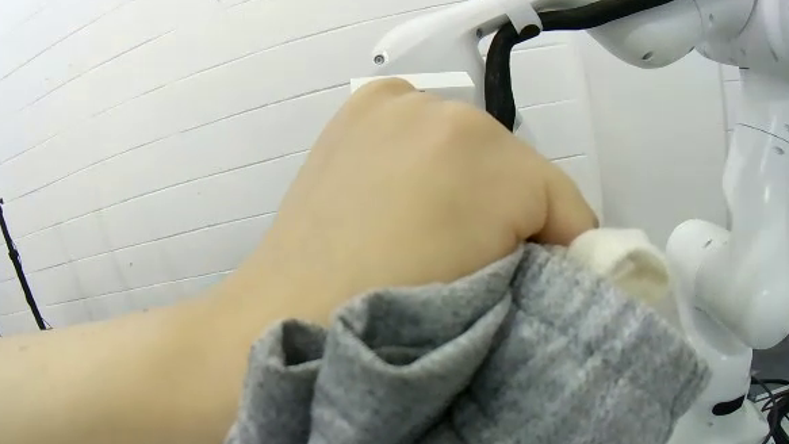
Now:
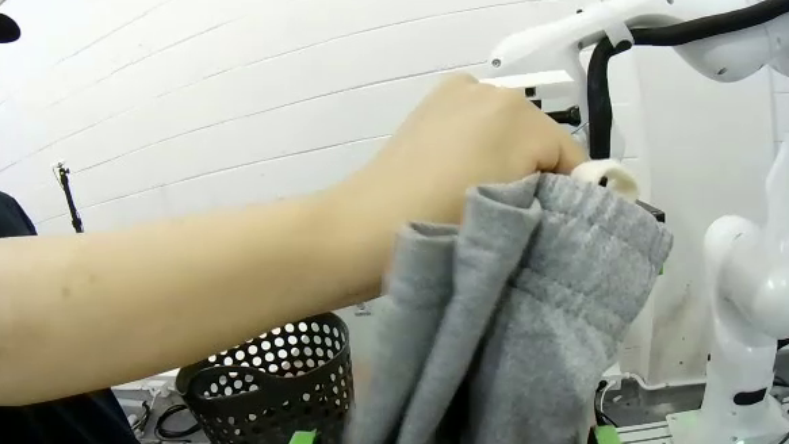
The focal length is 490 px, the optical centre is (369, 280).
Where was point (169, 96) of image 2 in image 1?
[101, 116]
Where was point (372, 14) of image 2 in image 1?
[307, 21]
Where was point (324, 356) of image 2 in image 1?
hidden
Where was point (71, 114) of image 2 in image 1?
[3, 140]
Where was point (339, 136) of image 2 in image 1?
[276, 149]
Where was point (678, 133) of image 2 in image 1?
[627, 128]
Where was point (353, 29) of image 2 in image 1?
[287, 37]
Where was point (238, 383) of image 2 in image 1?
hidden
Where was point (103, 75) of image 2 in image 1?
[34, 97]
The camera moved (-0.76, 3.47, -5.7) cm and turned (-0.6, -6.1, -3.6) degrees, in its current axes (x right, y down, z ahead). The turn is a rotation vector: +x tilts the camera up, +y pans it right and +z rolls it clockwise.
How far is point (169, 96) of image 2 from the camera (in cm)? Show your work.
Match in image 1: (101, 116)
Lens distortion: too large to triangulate
Depth by eye: about 185.4 cm
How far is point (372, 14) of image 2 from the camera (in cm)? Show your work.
Match in image 1: (307, 21)
Lens distortion: too large to triangulate
Depth by eye: about 160.2 cm
